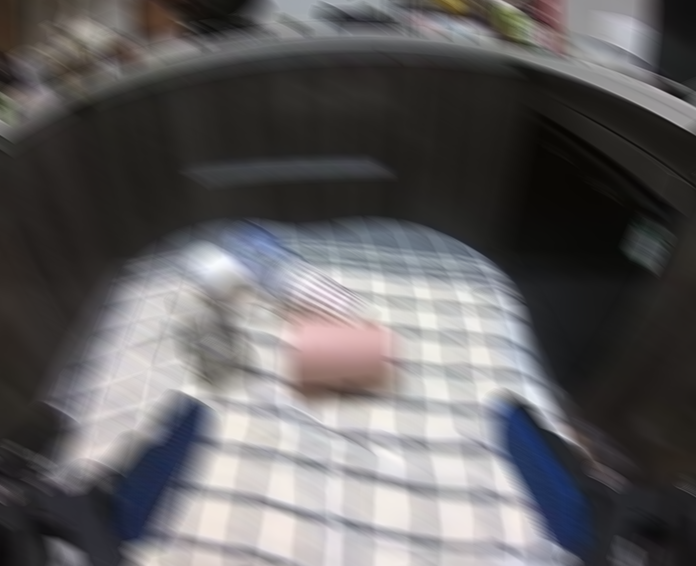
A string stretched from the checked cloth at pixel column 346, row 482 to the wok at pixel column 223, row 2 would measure 1248 mm.
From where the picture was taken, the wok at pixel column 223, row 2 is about 823 mm away.
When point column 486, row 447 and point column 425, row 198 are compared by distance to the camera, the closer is point column 486, row 447.
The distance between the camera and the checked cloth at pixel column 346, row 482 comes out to 291 mm.
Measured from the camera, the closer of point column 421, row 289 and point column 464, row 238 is point column 421, row 289.
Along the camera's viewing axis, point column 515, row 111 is 872 mm out.
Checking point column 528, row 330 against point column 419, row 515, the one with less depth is point column 419, row 515.
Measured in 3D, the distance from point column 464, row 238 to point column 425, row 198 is 208 mm.
